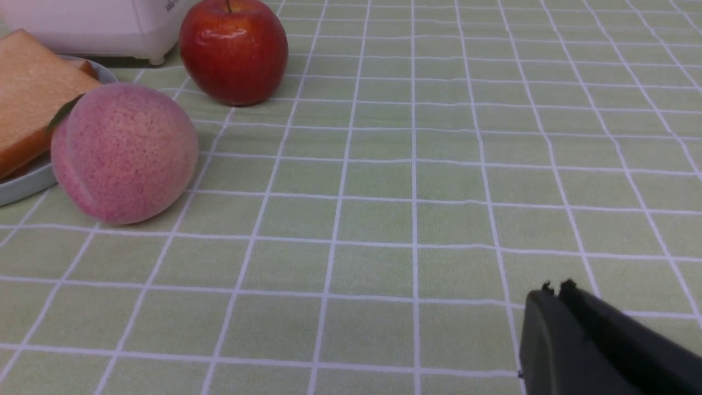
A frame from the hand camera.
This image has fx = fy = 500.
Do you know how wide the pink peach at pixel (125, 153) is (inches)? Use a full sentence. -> The pink peach at pixel (125, 153) is approximately 3 inches in width.
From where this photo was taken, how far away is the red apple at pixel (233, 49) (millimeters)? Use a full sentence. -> Seen from the camera, the red apple at pixel (233, 49) lies at a depth of 352 millimeters.
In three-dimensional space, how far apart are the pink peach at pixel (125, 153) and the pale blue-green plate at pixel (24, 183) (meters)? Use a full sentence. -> The Euclidean distance from the pink peach at pixel (125, 153) to the pale blue-green plate at pixel (24, 183) measures 0.10 meters.
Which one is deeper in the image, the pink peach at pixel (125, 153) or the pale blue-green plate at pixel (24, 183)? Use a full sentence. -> Between the pale blue-green plate at pixel (24, 183) and the pink peach at pixel (125, 153), the object deeper in the scene is the pale blue-green plate.
